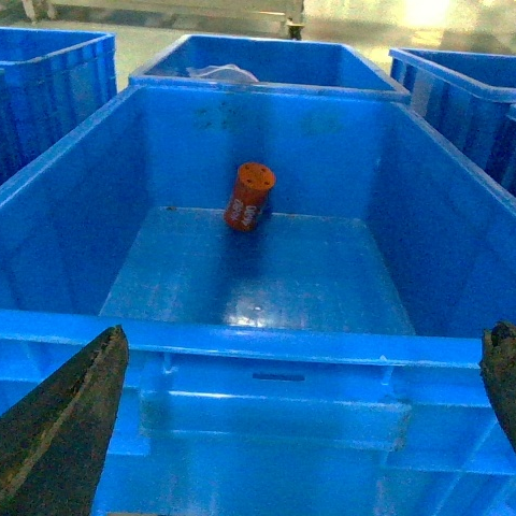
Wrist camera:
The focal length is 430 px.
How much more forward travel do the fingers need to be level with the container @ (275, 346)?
0.045 meters along the approach axis.
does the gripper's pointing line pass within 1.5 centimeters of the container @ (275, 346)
no
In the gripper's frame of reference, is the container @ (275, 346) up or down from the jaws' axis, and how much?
Move the gripper 0.032 meters down.
